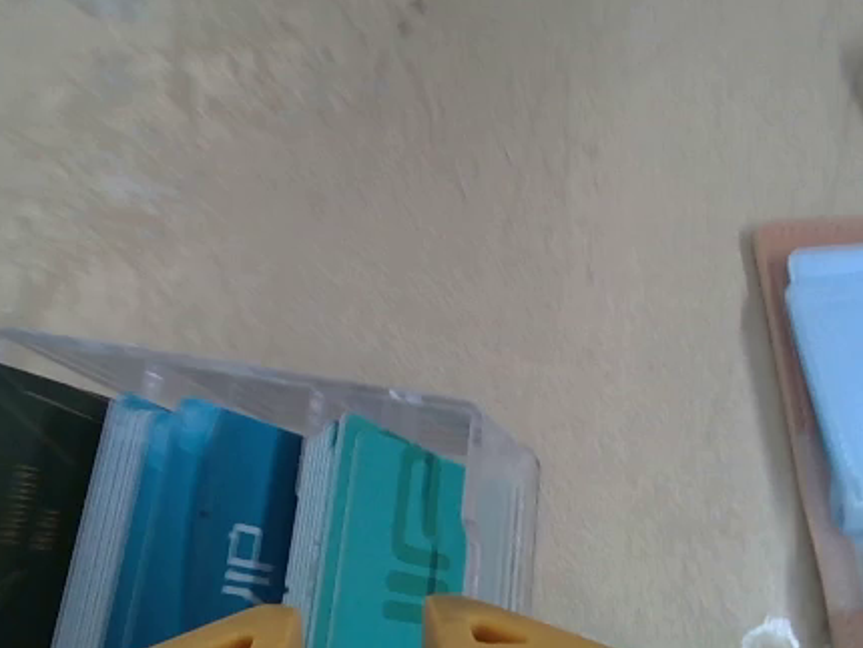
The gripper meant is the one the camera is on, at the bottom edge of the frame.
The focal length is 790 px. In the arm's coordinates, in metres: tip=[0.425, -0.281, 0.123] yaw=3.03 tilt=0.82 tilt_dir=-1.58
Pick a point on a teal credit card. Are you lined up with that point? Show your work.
Teal credit card: pixel (394, 530)
Going straight down, the gripper lands at: (391, 635)
Error right in the picture ≈ 0.001 m
Error up in the picture ≈ 0.020 m
Picture right, in the arm's axes = (cos(yaw), sin(yaw)) = (cos(3.03), sin(3.03)) = (-0.994, 0.111)
Picture up, in the arm's axes = (-sin(yaw), cos(yaw)) = (-0.111, -0.994)
Move = error right · picture right + error up · picture up = 0.001 · (-0.994, 0.111) + 0.020 · (-0.111, -0.994) = (-0.003, -0.020) m
Target = tip + move = (0.425, -0.281) + (-0.003, -0.020) = (0.422, -0.301) m
Length of the move = √((-0.003)² + (-0.020)²) = 0.02022 m
Lined up (within 0.02 m)? 0.02022 ≥ 0.02, so no
